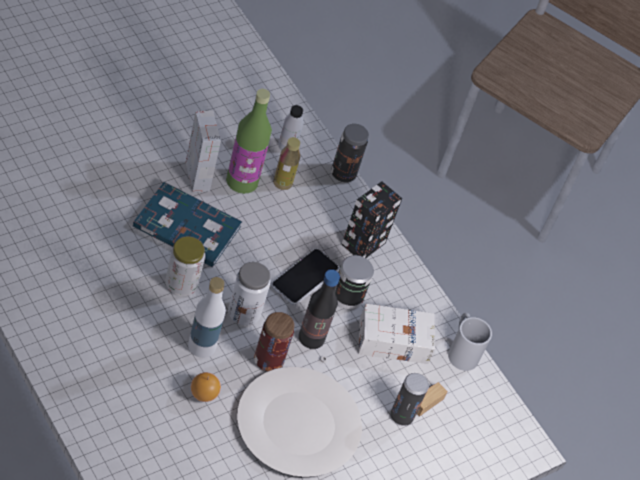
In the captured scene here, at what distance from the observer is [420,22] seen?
5.501 meters

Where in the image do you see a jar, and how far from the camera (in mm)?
(350, 153), 3684 mm

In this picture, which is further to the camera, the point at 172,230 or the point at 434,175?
the point at 434,175

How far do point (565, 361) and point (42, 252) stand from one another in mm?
1856

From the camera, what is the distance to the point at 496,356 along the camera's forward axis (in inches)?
184.89

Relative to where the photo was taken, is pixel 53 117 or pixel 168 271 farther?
pixel 53 117

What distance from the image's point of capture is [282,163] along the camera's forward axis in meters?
3.656

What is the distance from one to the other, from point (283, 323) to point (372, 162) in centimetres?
181.4

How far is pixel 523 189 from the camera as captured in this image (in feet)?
16.799

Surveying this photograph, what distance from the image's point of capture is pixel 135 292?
3.466 meters

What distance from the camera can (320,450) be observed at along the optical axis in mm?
3309

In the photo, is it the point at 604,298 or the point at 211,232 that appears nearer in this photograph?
the point at 211,232

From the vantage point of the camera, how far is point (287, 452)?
3.291 m

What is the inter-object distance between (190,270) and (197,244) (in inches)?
2.27

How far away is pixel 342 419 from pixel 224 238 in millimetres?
511

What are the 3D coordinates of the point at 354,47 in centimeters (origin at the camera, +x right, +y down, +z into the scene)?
(11.6, -64.6, 536.5)

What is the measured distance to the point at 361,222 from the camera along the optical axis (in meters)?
3.556

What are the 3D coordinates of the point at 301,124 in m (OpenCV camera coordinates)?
(-0.043, -0.269, 3.730)
